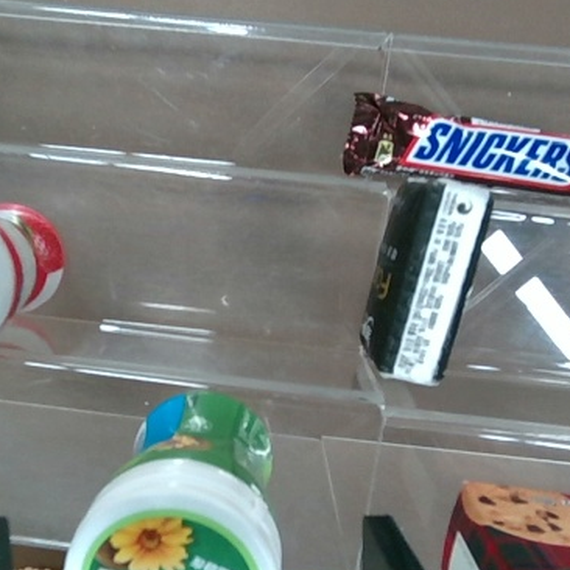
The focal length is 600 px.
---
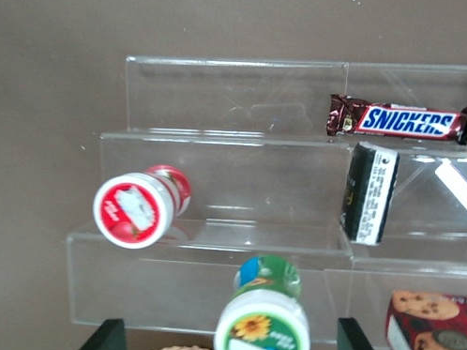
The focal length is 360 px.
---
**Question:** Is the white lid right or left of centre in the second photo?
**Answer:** left

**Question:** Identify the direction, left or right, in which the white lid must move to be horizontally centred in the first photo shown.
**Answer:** right

